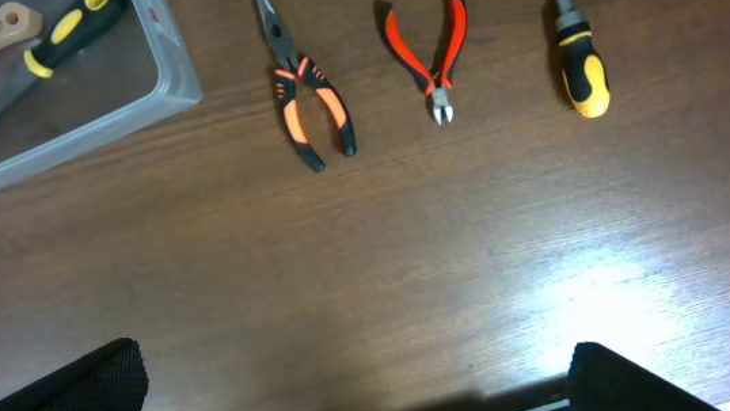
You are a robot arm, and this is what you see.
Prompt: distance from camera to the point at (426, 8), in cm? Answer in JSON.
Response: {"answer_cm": 37.5}

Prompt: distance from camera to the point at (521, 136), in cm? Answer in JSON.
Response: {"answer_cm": 38.8}

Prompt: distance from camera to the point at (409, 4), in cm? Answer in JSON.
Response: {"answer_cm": 37.5}

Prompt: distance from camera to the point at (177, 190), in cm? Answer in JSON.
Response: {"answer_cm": 39.1}

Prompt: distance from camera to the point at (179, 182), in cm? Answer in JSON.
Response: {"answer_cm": 39.0}

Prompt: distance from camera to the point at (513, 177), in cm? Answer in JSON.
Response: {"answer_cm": 39.1}

